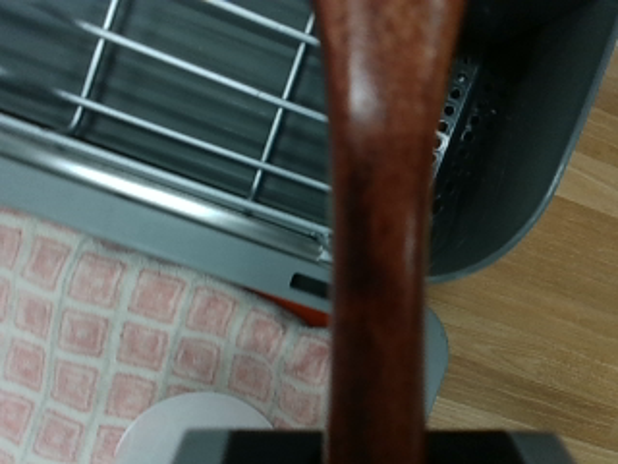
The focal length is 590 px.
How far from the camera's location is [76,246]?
228 mm

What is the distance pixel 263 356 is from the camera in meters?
0.232

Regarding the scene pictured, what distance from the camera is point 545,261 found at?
0.346 metres

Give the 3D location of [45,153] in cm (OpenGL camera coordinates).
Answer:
(-9.2, 2.6, -20.0)

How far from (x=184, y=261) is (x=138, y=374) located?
5.9cm

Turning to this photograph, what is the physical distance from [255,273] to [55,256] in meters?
0.081

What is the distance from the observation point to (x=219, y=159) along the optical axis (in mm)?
284

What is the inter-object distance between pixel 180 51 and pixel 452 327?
21.2cm

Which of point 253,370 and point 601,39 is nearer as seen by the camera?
point 601,39

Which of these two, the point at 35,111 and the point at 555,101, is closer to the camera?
the point at 555,101

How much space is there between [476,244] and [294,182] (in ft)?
0.374

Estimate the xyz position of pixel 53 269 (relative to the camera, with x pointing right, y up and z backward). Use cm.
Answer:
(-10.2, -1.5, -22.8)

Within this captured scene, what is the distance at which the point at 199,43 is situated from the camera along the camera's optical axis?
28.1cm

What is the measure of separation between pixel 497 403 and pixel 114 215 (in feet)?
0.842

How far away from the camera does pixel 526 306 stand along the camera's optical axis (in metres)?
0.349

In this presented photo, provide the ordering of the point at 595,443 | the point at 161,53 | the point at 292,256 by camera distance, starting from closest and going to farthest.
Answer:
the point at 292,256 → the point at 161,53 → the point at 595,443

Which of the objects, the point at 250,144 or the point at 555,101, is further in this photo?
the point at 250,144

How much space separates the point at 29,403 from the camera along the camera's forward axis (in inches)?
9.39

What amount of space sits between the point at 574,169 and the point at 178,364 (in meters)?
0.245

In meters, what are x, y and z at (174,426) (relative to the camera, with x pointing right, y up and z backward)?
(-0.059, -0.079, -0.241)

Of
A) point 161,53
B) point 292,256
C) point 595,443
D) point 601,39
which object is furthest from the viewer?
point 595,443

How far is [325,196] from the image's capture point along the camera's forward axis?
0.950ft

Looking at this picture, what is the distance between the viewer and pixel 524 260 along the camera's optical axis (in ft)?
1.132
